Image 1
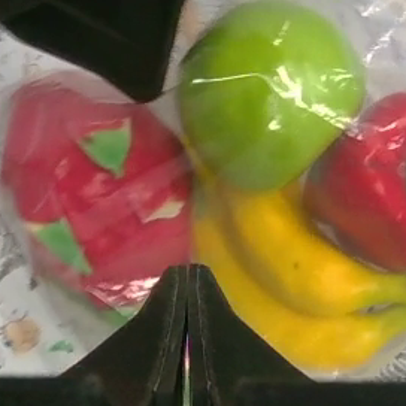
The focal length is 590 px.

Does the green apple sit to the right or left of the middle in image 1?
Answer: Right.
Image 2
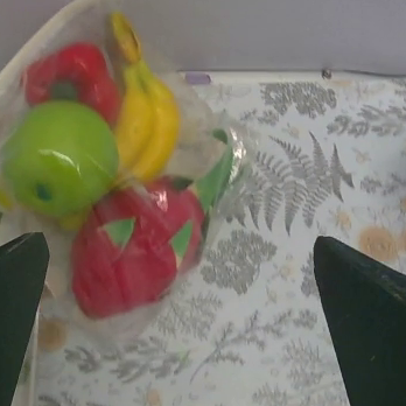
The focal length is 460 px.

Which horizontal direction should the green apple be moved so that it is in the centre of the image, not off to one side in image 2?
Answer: Right.
